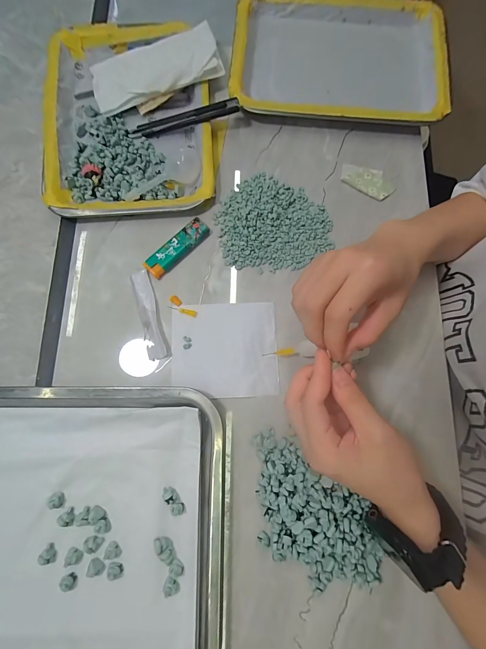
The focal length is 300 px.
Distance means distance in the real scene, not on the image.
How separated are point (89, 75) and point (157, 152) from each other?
14.5cm

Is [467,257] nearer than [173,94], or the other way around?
[467,257]

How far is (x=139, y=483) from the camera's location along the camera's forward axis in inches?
11.11

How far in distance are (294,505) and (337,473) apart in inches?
3.55

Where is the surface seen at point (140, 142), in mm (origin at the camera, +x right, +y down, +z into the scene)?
(-121, -216, 355)

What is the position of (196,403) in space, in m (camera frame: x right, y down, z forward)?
(-0.044, 0.075, 0.283)

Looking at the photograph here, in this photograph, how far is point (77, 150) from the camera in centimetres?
35.6

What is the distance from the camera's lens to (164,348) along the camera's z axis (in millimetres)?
307

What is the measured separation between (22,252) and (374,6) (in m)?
0.558

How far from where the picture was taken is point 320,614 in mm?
263

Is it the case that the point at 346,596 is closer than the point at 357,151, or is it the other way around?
the point at 346,596

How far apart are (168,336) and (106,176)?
0.203 metres

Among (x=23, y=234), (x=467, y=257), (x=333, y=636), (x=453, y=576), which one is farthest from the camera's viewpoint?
(x=23, y=234)

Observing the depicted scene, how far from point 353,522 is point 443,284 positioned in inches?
10.63

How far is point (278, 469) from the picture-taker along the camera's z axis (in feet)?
0.892

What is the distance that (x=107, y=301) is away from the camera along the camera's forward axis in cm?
32.0

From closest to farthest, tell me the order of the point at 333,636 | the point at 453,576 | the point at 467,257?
the point at 453,576
the point at 333,636
the point at 467,257

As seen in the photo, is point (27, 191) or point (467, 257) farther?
point (27, 191)

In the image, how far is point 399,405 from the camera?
30.3 centimetres

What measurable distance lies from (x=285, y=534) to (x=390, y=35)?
625mm

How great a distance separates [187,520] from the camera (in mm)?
277

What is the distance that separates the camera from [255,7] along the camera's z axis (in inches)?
16.04

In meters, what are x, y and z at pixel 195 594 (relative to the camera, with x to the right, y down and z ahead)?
(-0.042, 0.238, 0.264)
